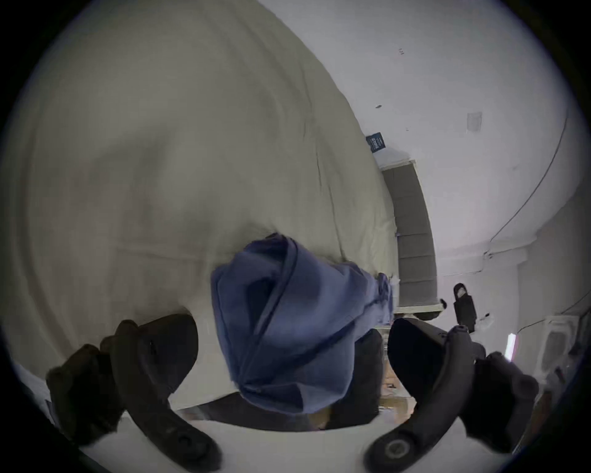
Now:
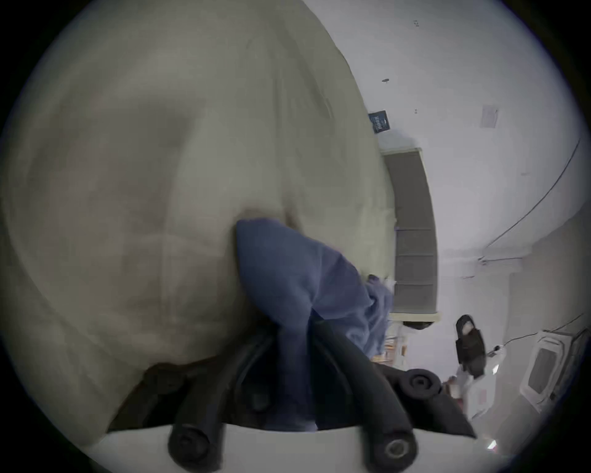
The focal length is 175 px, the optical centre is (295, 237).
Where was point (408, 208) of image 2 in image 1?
[407, 216]
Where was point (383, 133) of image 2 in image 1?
[380, 151]
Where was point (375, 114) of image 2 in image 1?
[372, 136]
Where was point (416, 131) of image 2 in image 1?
[409, 145]
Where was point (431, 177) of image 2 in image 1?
[426, 184]
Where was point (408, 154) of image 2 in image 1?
[403, 167]
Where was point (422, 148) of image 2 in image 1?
[416, 160]
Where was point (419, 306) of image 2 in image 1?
[423, 299]
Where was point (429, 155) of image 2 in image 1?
[423, 164]
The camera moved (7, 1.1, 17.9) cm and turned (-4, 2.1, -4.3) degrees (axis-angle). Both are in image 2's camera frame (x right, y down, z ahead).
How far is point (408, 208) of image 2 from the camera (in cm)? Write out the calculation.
Match in image 1: (407, 216)
Lens distortion: too large to triangulate
Depth ≈ 93.1 cm
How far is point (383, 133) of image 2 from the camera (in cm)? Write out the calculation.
Match in image 1: (380, 151)
Lens distortion: too large to triangulate
Depth ≈ 102.3 cm
